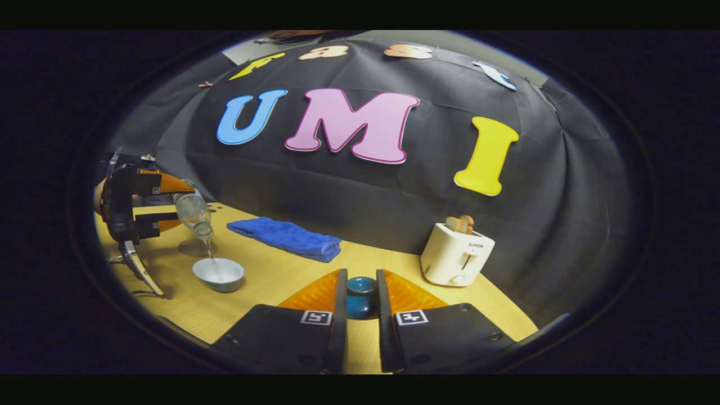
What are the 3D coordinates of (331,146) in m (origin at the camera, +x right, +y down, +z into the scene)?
(-0.095, -0.219, 0.537)

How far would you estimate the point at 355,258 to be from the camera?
19.17 inches

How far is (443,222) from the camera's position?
53.8cm

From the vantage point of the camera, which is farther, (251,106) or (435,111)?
(251,106)

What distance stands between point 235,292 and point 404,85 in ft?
2.666

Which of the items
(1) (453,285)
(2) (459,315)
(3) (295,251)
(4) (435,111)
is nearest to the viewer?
(2) (459,315)

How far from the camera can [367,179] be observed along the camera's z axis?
1.797 ft

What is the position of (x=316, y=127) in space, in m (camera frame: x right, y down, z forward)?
(-0.150, -0.303, 0.537)

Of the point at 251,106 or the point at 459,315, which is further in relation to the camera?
the point at 251,106

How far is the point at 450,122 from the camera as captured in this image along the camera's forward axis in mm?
478

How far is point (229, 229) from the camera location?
0.457 m

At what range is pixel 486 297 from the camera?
30.7 centimetres

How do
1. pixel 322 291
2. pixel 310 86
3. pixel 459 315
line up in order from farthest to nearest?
pixel 310 86
pixel 322 291
pixel 459 315

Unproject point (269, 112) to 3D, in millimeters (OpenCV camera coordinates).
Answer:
(-366, -430, 552)

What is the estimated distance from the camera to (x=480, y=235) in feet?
1.403

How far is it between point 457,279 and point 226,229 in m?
0.671

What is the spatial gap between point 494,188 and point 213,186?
1182mm

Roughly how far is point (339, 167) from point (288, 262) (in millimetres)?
354

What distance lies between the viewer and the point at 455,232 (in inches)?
14.90

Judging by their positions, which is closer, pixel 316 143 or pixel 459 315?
pixel 459 315

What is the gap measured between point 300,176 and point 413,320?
23.31 inches

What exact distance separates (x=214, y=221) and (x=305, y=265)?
410 millimetres

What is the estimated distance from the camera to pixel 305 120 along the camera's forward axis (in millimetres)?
542
